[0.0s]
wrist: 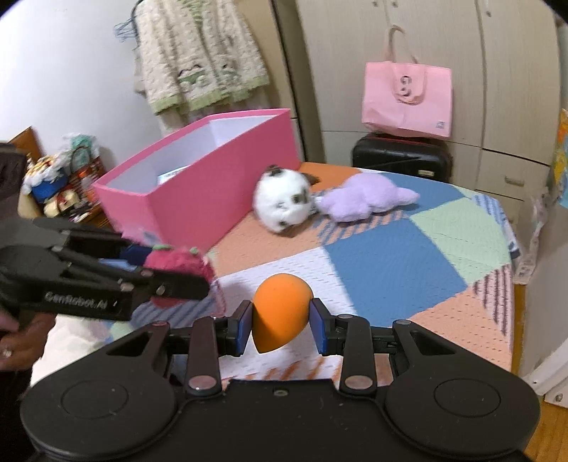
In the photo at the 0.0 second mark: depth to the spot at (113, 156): 1.276 metres.
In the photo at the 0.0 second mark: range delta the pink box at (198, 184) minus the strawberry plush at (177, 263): 0.122 metres.
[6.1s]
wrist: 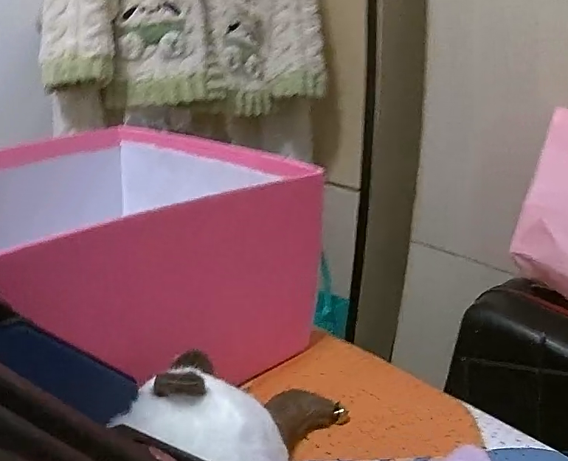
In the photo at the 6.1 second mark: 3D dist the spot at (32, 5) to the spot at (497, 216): 1.293 metres.
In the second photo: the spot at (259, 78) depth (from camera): 1.093 metres.
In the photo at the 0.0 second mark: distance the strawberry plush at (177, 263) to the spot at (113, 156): 1.537 metres.
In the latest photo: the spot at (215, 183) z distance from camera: 0.359 metres.
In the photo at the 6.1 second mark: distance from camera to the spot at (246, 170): 0.338 metres.
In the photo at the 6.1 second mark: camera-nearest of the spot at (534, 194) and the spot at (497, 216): The spot at (534, 194).
